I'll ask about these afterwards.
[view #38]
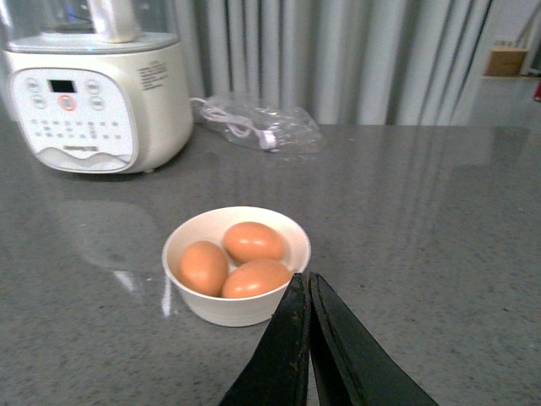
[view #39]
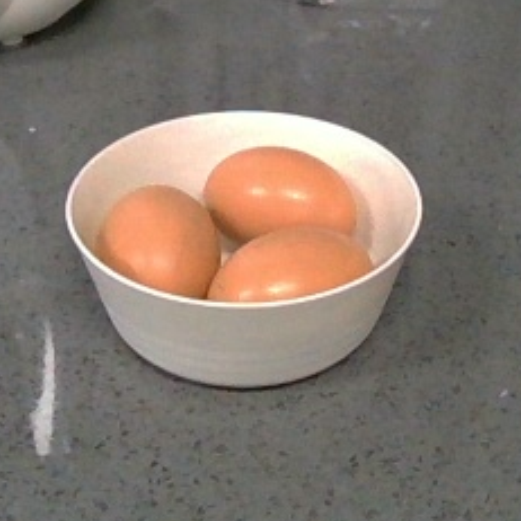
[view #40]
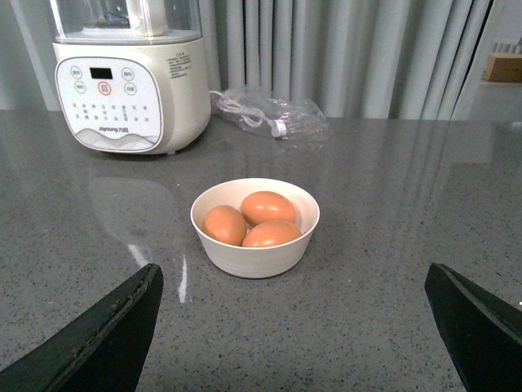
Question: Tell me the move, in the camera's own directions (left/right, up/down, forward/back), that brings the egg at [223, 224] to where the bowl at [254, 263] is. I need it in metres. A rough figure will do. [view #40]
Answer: 0.03 metres right; 0.03 metres down; 0.02 metres back

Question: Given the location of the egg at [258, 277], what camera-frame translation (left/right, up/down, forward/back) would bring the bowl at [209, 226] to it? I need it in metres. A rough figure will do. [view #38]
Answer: 0.05 metres right; 0.03 metres down; 0.06 metres back

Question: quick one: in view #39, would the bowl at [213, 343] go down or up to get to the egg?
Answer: up

